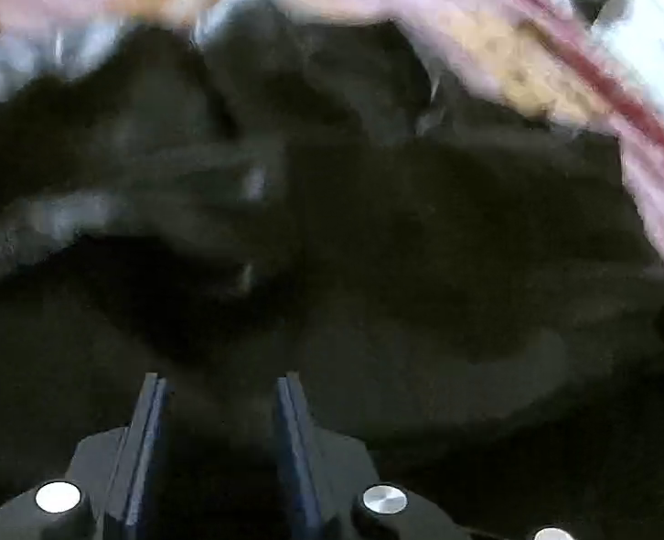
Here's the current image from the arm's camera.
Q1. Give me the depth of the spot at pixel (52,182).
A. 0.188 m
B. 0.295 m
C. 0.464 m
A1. A

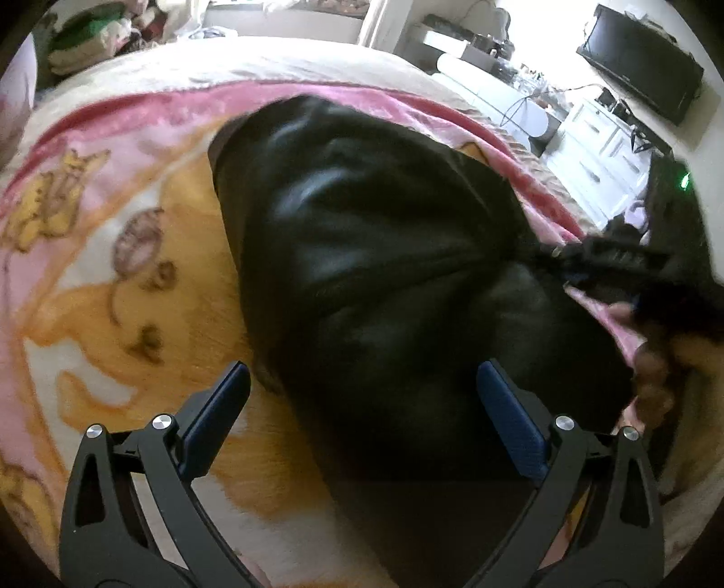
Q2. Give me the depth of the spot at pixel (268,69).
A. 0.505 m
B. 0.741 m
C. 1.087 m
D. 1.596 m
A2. A

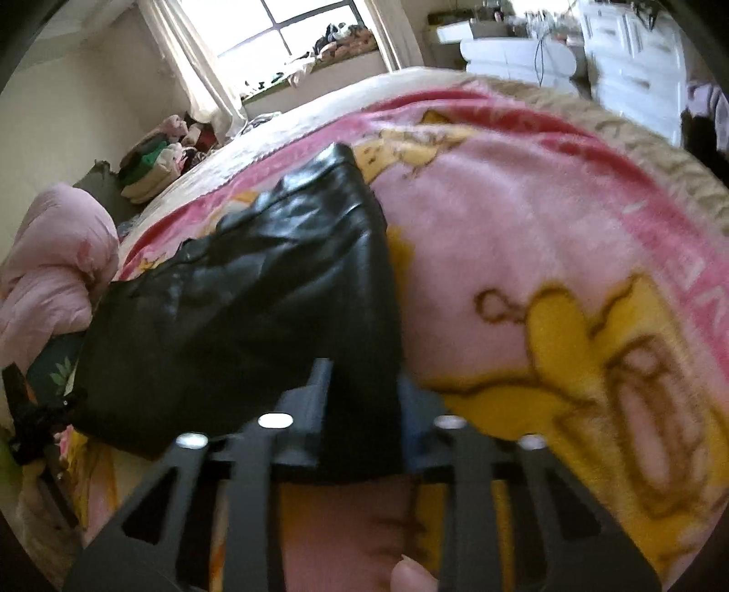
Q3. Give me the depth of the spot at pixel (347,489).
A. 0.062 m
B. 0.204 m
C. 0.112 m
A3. C

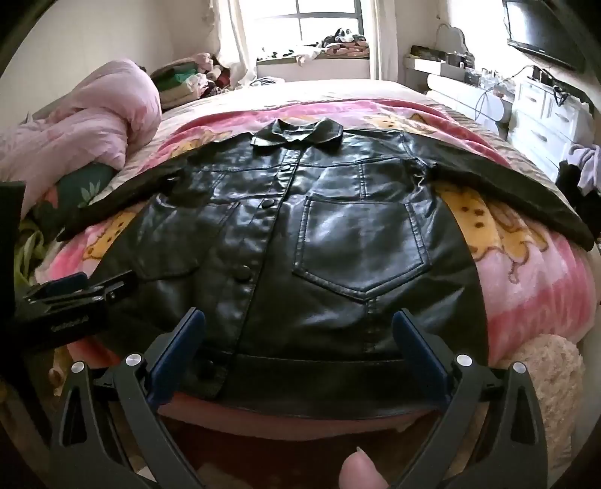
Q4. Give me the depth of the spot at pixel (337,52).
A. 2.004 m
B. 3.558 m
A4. A

